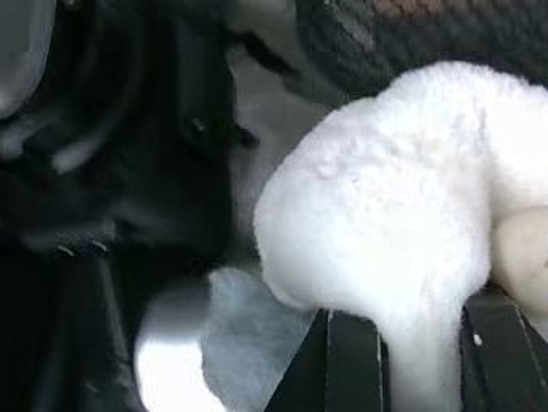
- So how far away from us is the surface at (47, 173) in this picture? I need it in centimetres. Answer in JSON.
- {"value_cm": 27.8}
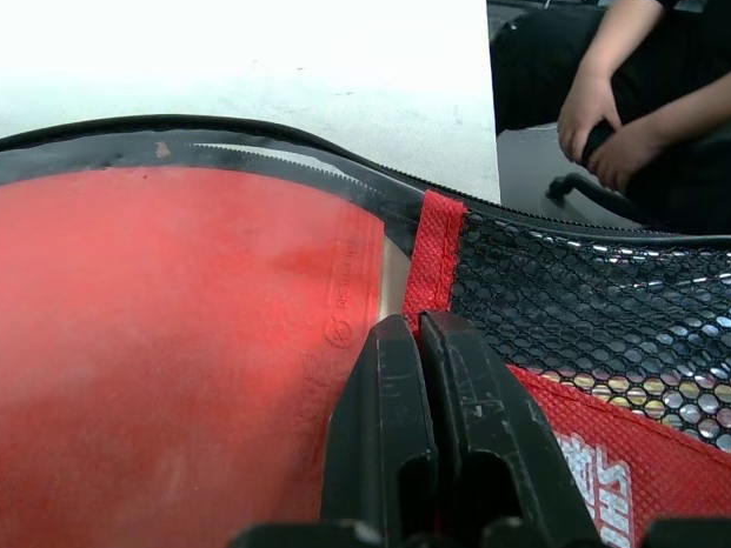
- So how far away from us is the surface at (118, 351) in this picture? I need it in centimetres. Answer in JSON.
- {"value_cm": 10.1}
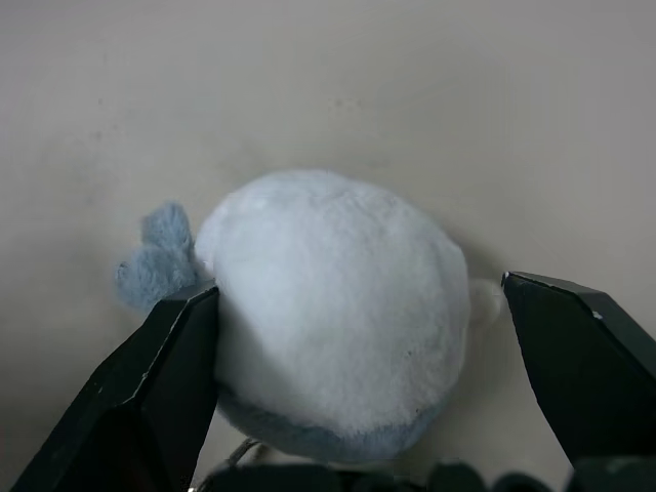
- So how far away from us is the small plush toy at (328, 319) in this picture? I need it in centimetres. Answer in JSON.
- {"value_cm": 7.9}
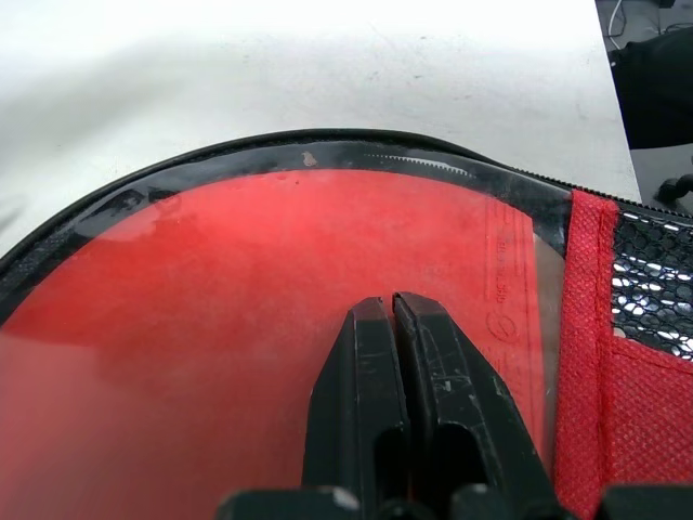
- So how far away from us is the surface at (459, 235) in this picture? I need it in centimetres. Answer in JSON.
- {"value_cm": 12.1}
